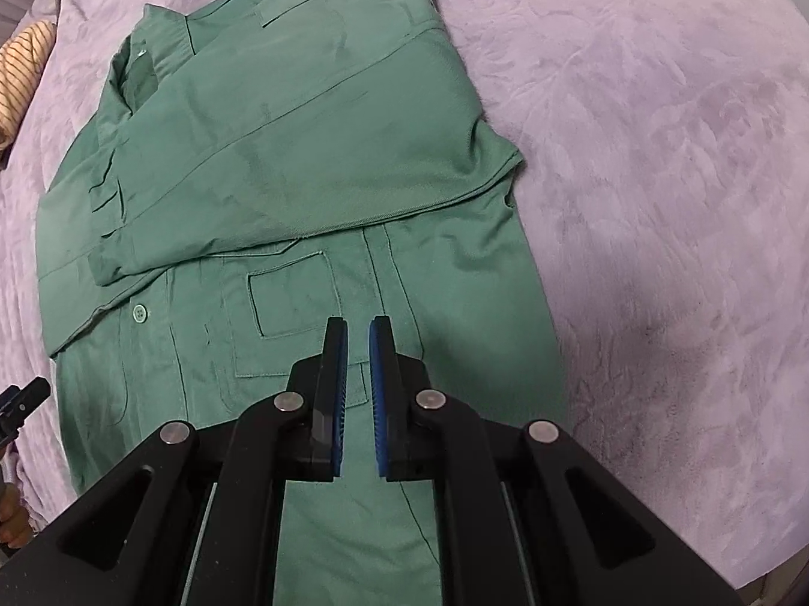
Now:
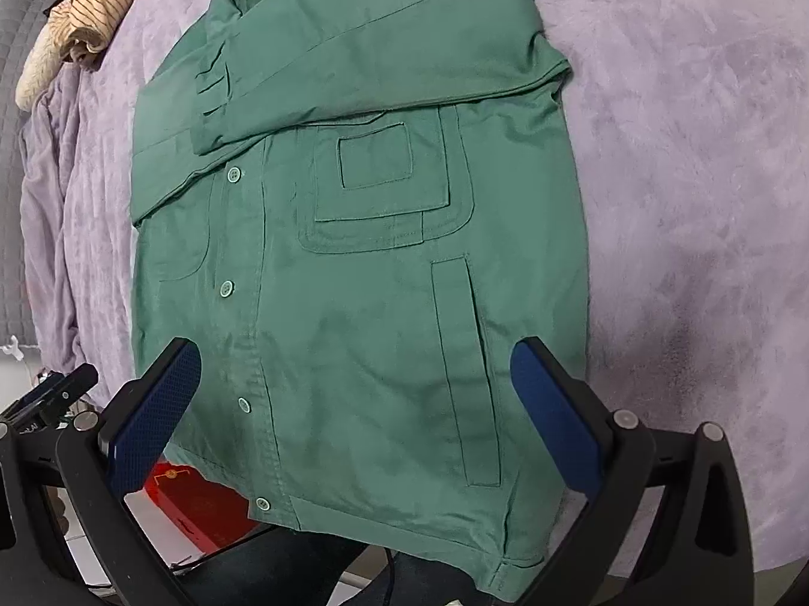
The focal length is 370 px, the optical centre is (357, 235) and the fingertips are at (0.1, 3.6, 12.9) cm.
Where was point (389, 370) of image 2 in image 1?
[355, 536]
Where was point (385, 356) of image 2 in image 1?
[348, 525]
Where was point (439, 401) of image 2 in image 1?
[418, 557]
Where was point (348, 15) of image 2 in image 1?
[244, 115]
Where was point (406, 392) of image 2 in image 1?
[381, 553]
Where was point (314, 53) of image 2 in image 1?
[208, 166]
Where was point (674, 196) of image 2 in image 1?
[660, 297]
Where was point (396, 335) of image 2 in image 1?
[356, 504]
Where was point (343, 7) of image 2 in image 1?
[238, 104]
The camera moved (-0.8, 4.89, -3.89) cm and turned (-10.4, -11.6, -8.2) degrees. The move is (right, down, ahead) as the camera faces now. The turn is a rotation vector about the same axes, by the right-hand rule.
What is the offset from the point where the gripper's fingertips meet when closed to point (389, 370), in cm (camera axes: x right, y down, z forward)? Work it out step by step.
Match in image 1: (355, 536)
Lens distortion: too large to triangulate
Estimated depth: about 21.3 cm
Right of the camera: about 1.9 cm
Down from the camera: about 8.2 cm
From the fingertips = (right, down, depth) - fingertips = (1.9, 8.2, 21.3) - (0.1, 3.6, 12.9) = (1.8, 4.6, 8.4) cm
Between the fingers? no
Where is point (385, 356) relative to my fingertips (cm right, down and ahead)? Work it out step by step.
Match in image 1: (348, 525)
Lens distortion: too large to triangulate
Estimated depth: about 21.5 cm
Right of the camera: about 1.7 cm
Down from the camera: about 7.4 cm
From the fingertips = (right, down, depth) - fingertips = (1.7, 7.4, 21.5) - (0.1, 3.6, 12.9) = (1.6, 3.8, 8.6) cm
Between the fingers? no
